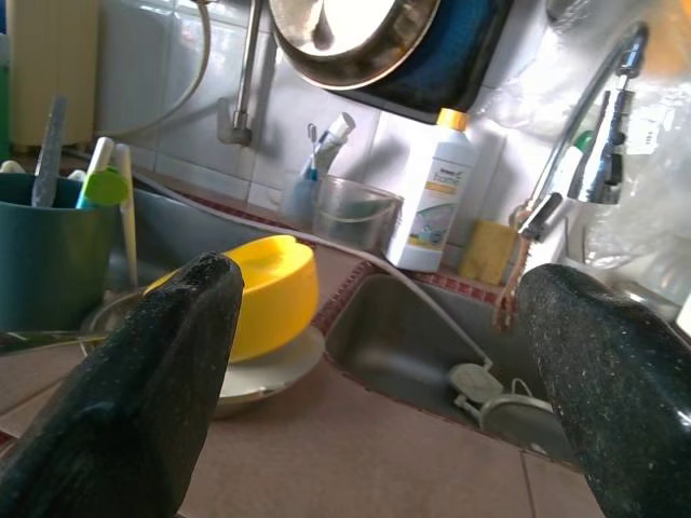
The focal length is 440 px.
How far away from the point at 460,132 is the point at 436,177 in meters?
0.070

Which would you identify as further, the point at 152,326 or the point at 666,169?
the point at 666,169

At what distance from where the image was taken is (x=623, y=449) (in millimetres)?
66

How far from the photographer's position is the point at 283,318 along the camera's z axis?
0.249 m

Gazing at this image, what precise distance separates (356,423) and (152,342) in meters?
0.251

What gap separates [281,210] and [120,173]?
428mm

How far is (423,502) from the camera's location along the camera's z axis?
24.1cm

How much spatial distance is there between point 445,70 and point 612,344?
0.591 m

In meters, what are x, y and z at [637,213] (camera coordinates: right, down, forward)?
(0.331, -0.044, 0.497)

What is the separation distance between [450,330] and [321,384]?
35.0 cm

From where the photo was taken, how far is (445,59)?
23.07 inches

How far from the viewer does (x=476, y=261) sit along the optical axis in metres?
0.656

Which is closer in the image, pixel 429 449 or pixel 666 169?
pixel 429 449

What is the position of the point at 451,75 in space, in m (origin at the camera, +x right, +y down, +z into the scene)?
(0.141, -0.241, 0.592)

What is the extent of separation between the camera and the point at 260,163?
2.425 feet

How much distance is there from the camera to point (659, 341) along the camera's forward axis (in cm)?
6.5

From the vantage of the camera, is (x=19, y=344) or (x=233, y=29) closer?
(x=19, y=344)

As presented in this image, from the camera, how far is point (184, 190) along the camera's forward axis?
28.56 inches

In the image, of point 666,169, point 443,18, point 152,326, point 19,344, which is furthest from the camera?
point 443,18

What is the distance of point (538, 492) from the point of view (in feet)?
0.889

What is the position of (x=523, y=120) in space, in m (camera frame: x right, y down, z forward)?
(0.251, -0.189, 0.623)

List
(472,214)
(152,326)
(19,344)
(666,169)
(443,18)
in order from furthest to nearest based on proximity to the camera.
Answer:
(472,214) > (443,18) > (666,169) > (19,344) > (152,326)

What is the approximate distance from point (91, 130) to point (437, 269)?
64.8cm
